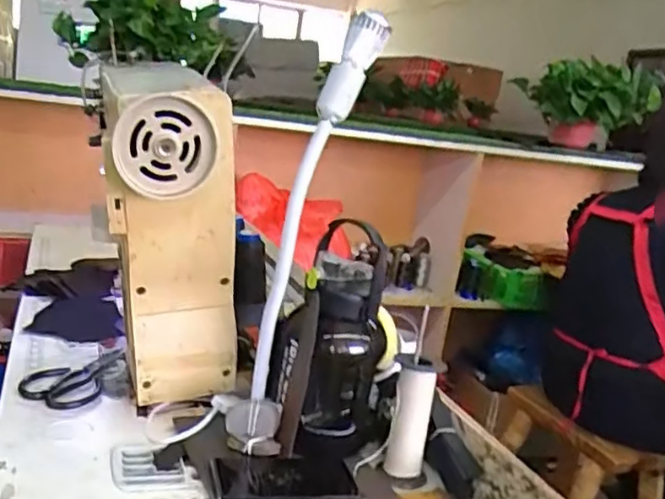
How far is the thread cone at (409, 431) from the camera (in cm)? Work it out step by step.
Edges: (417, 356), (402, 489)
Real size ≈ 15.5 cm
Apparent size = √((417 − 402)² + (489 − 356)²) = 134 px
Focal length ≈ 650 px
Distance from the camera = focal length × real size / apparent size = 650 × 15.5 / 134 = 75.2 cm
